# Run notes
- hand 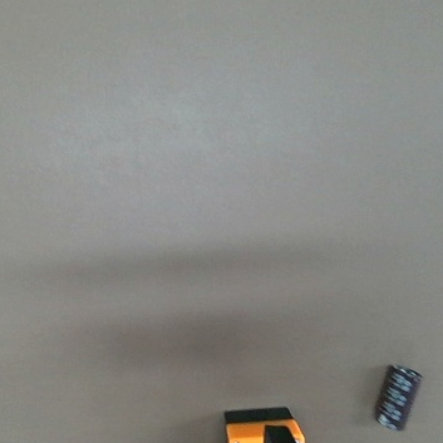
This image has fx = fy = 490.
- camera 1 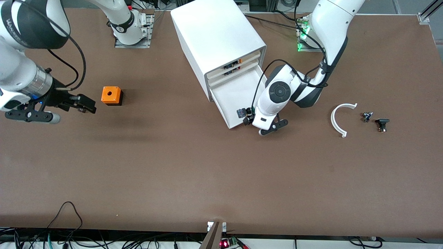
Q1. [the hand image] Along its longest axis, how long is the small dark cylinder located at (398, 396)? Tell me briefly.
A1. The physical length of the small dark cylinder located at (398, 396) comes to roughly 0.066 metres.

